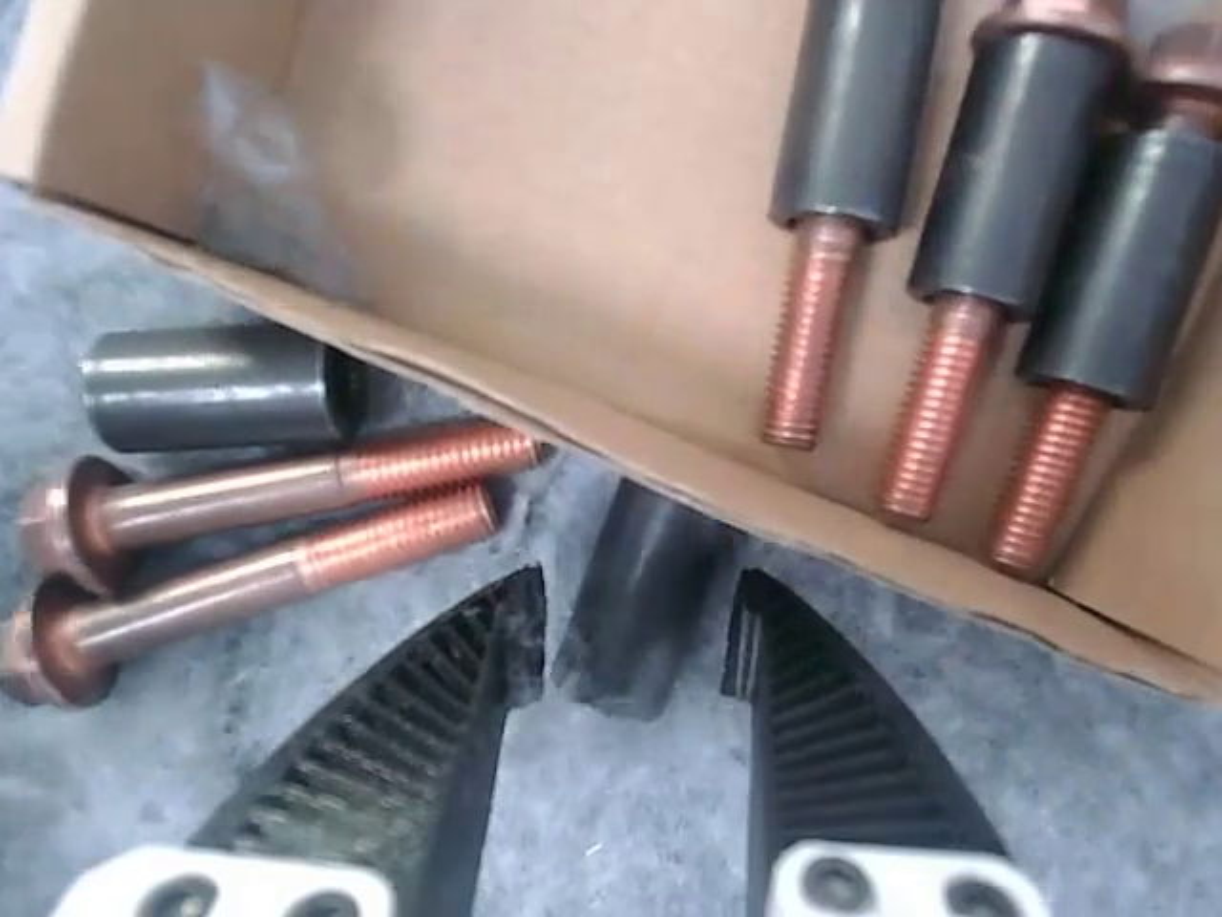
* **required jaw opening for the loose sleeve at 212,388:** 2 centimeters
